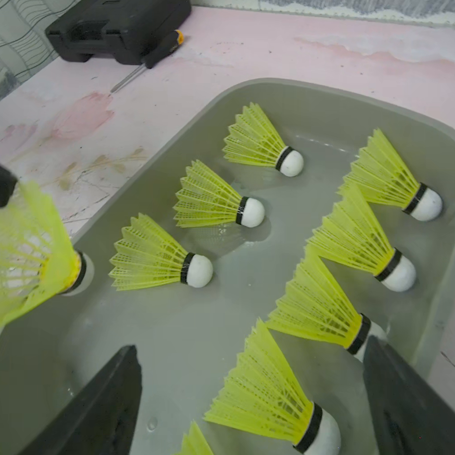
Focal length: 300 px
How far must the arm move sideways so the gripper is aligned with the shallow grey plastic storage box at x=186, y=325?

left by 5.5 centimeters

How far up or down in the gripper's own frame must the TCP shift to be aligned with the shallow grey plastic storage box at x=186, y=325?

down by 12.3 centimeters

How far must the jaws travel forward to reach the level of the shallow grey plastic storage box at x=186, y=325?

about 11.7 centimeters

